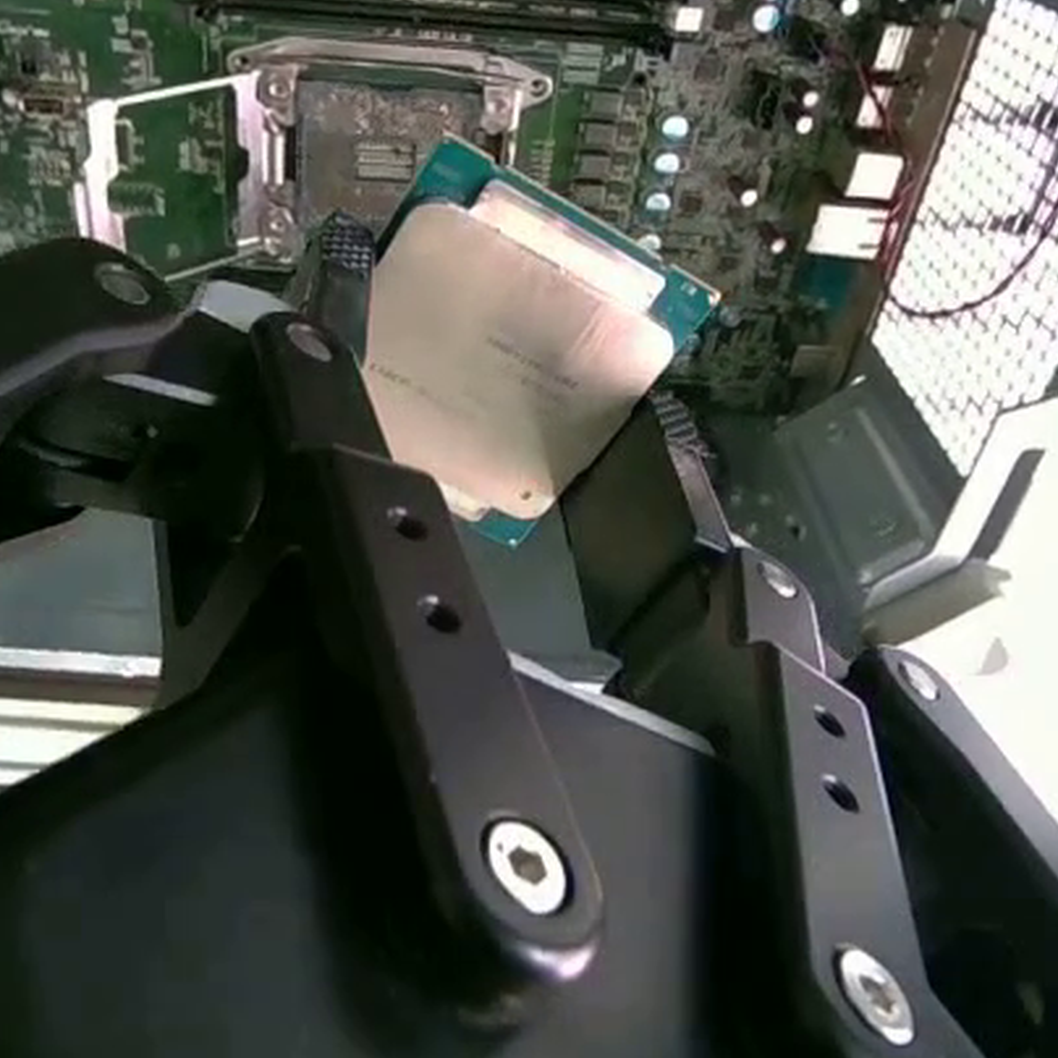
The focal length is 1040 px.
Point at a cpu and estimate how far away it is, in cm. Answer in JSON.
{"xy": [509, 346], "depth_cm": 14.4}
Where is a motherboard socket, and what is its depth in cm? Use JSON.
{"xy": [367, 134], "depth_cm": 33.9}
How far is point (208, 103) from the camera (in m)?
0.34
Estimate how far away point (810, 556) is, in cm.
31.2
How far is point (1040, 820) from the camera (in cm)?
9.6
